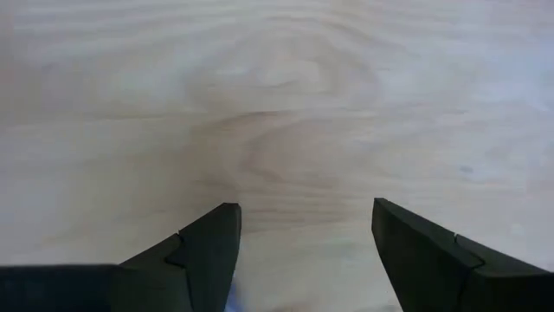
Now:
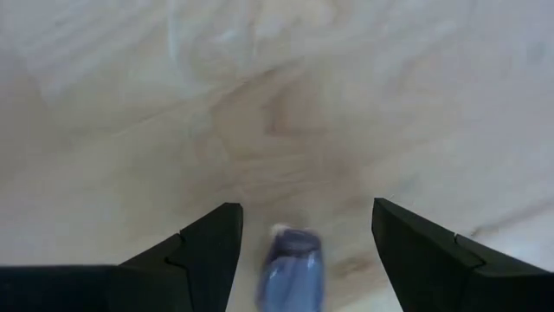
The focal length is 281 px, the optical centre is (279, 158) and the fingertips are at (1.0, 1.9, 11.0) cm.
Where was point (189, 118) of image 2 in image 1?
[172, 130]
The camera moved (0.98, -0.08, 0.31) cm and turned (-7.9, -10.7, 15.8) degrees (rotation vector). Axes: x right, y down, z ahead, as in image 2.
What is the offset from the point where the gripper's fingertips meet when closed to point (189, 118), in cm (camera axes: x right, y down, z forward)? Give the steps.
Match in image 1: (172, 130)
Lens distortion: small
Without the rotation = (172, 130) rotated by (7.9, 10.7, -15.8) degrees = (218, 115)
Parallax in x = 218 − 189 = 29 px
Pixels from centre = 218 − 279 = -61 px
Depth = (focal length × move right − pixels from centre × move ahead) / parallax = (281 × 0.98 − (-61) × 0.31) / 29 = (275.38 − (-18.91)) / 29 = 294.29 / 29 = 10.1 cm
Right of the camera = (x − centre x) × depth / focal length = (189 − 279) × 10.1 / 281 = -3.2 cm
Down from the camera = (y − centre y) × depth / focal length = (118 − 158) × 10.1 / 281 = -1.4 cm
From the fingertips = (right, down, depth) − fingertips = (-3.2, -1.4, 10.1) − (1.0, 1.9, 11.0) = (-4.2, -3.3, -0.9) cm
Is that point where the fingertips would close? no
